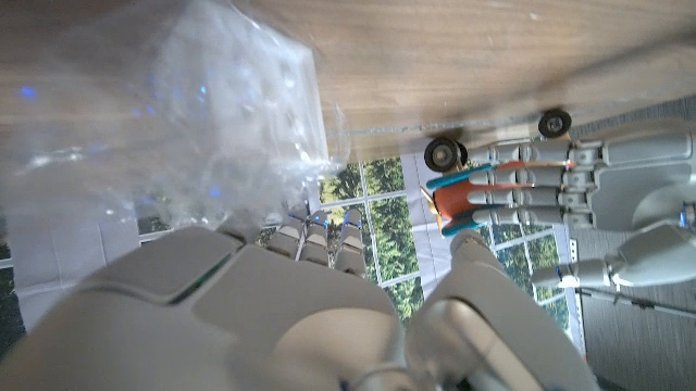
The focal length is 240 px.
the surface at 76,22 depth (from camera) = 83 mm.
the surface at 117,72 depth from viewpoint = 110 mm.
closer to camera (the surface at 459,97 vs the surface at 509,232) = The surface at 459,97.
the surface at 423,26/the surface at 510,186 farther from lens = The surface at 510,186.
viewer distance to the surface at 367,67 = 149 mm.
